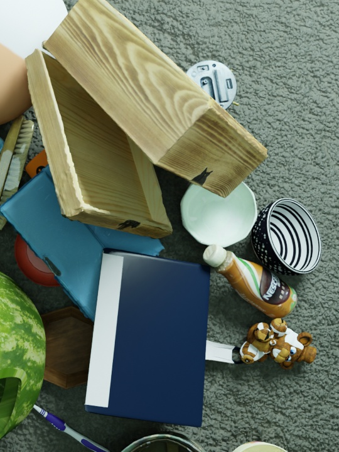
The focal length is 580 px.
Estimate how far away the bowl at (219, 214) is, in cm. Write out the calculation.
Endpoints: (180, 212), (258, 212)
Actual span ≈ 12.3 cm
Apparent span = 258 − 180 = 78 px
Distance = focal length × actual span / apparent span = 580 × 12.3 / 78 = 91.5 cm
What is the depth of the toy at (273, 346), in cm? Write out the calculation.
Endpoints: (242, 344), (316, 354)
Actual span ≈ 11.8 cm
Apparent span = √((316 − 242)² + (354 − 344)²) = 75 px
Distance = focal length × actual span / apparent span = 580 × 11.8 / 75 = 91.3 cm
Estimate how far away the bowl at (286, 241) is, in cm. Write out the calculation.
Endpoints: (286, 198), (286, 275)
Actual span ≈ 12.2 cm
Apparent span = 275 − 198 = 77 px
Distance = focal length × actual span / apparent span = 580 × 12.2 / 77 = 91.9 cm
